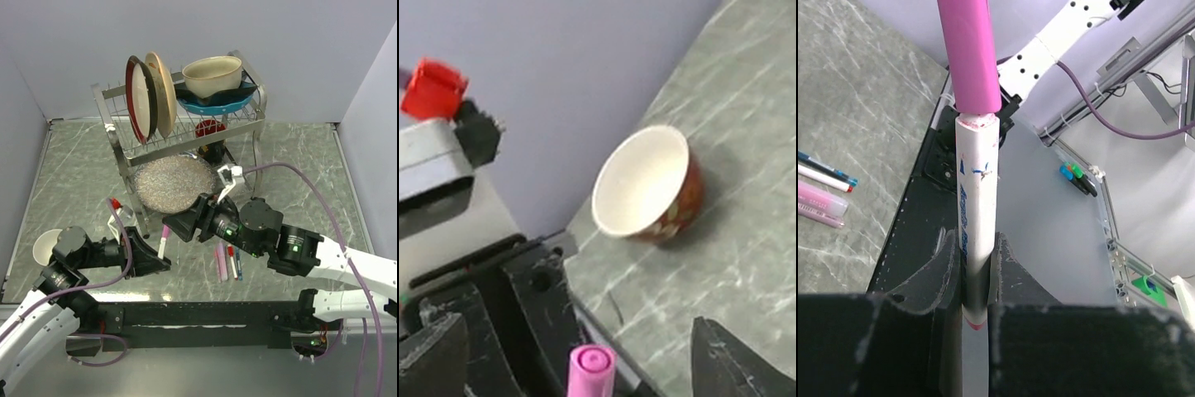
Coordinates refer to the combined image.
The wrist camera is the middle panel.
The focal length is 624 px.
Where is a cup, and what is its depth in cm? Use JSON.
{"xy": [649, 184], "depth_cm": 62.5}
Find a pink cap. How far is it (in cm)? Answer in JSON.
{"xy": [589, 394], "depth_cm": 16.6}
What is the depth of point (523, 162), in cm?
72.2
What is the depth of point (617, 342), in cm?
61.5
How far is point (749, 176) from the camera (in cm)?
57.9
